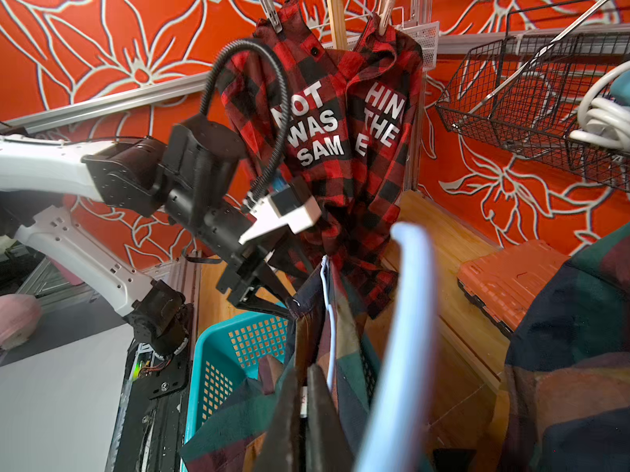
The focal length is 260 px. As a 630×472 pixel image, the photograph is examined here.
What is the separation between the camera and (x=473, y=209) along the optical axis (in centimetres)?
72.3

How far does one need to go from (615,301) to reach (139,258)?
964 millimetres

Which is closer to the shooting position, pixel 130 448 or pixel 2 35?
pixel 130 448

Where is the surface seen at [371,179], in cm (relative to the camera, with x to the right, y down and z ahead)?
(12.0, -11.3, 57.1)

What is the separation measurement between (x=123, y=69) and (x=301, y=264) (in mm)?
570

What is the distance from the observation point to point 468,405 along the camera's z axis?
1.350 feet

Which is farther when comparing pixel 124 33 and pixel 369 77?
pixel 124 33

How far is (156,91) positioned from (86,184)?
0.38 metres

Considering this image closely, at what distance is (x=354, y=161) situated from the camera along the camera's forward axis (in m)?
0.54

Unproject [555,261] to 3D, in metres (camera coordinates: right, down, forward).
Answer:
(0.450, 0.045, 0.516)

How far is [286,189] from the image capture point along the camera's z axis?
0.27m

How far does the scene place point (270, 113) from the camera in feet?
1.56

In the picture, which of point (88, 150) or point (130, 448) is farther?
point (130, 448)

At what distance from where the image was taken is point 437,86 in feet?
2.34

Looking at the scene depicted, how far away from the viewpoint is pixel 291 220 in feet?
0.89

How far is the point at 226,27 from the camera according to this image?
57.2 centimetres

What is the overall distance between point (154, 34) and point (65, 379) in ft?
2.31

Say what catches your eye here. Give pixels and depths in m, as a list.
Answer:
- red shirt (343, 134): 0.488 m
